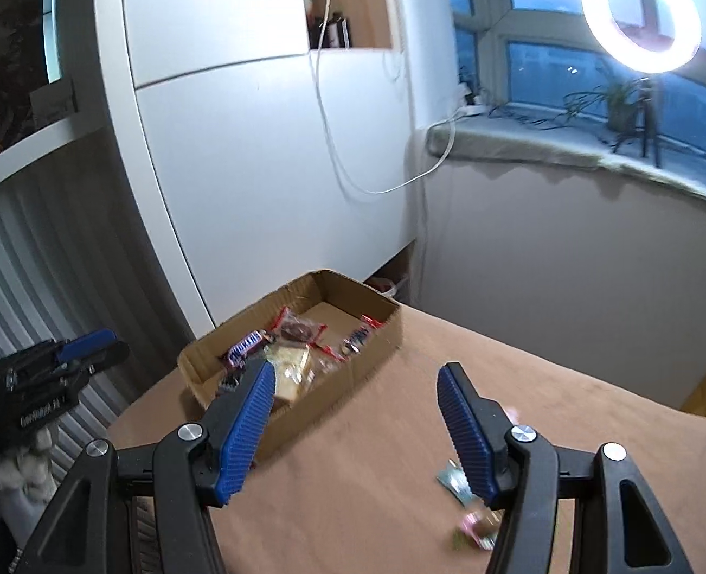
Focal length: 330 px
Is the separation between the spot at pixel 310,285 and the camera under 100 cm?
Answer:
yes
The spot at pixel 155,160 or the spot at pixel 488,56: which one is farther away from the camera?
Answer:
the spot at pixel 488,56
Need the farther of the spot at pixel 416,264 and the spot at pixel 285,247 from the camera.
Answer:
the spot at pixel 416,264
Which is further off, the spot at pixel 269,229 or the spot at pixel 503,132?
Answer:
the spot at pixel 503,132
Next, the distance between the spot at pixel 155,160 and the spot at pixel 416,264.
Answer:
roughly 79.6 cm
